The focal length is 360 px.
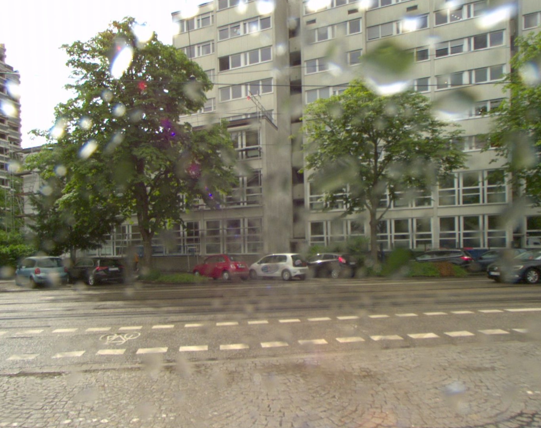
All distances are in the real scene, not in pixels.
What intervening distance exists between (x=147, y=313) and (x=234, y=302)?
116 inches

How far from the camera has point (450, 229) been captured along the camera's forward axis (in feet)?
119

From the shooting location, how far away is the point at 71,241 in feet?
75.2

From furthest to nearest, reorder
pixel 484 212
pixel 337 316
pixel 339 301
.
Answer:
pixel 484 212
pixel 339 301
pixel 337 316

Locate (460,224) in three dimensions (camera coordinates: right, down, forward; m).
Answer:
(16.06, 1.05, 32.00)

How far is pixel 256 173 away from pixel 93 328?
875 inches

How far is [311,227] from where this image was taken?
112 ft

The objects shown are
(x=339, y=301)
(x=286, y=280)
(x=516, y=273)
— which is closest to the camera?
(x=339, y=301)

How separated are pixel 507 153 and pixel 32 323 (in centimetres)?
3125

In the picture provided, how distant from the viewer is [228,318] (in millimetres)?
8979

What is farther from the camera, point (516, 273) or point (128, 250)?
point (128, 250)

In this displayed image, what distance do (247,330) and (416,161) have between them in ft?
55.1

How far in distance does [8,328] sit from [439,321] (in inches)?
409

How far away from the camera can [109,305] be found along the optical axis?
11.3 metres

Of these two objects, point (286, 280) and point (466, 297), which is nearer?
point (466, 297)

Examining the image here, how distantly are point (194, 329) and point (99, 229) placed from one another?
18.3m

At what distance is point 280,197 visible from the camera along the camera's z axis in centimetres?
3156

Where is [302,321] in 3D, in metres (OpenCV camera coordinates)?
(0.77, 2.65, 8.72)

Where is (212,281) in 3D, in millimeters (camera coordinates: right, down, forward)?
(-3430, 3901, 20503)

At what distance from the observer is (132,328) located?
8.06 m

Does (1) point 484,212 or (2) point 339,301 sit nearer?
(2) point 339,301

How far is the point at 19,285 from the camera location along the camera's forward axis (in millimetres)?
18552

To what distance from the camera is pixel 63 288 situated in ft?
58.8
